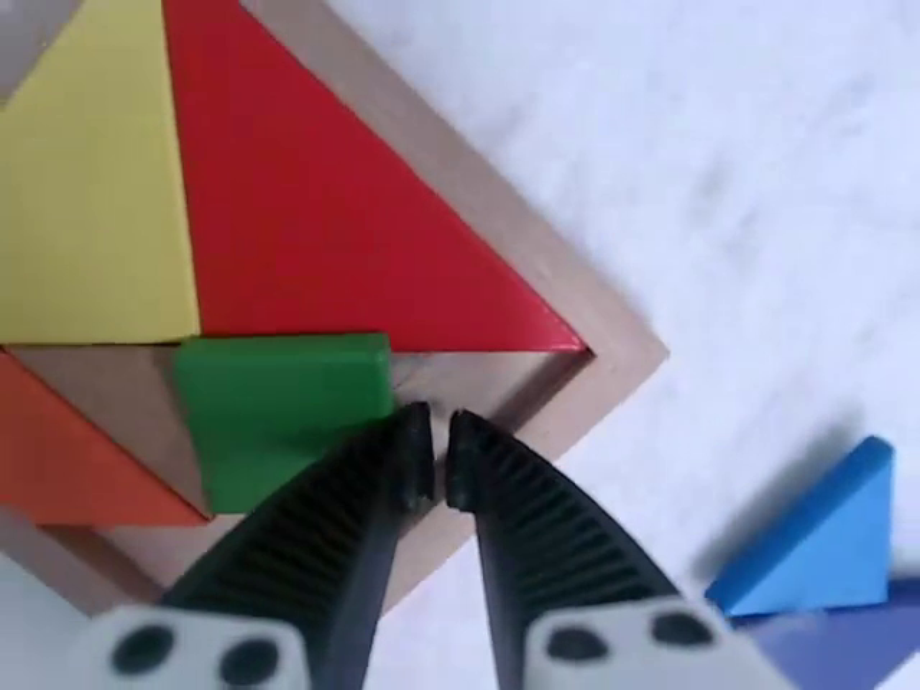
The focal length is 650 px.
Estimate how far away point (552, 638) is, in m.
0.074
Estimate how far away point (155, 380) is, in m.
0.117
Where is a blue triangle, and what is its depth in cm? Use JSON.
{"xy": [827, 539], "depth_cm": 12.3}
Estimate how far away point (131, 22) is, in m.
0.102
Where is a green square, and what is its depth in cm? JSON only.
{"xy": [281, 411], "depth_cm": 11.4}
